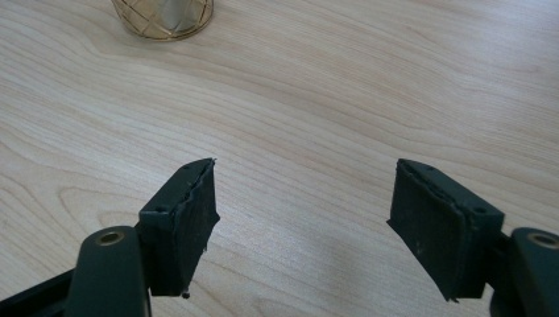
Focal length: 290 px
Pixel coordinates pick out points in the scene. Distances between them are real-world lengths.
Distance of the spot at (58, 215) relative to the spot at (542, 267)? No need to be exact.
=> 18 cm
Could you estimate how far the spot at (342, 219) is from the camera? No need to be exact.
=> 15 cm
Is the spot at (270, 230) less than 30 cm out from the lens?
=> yes
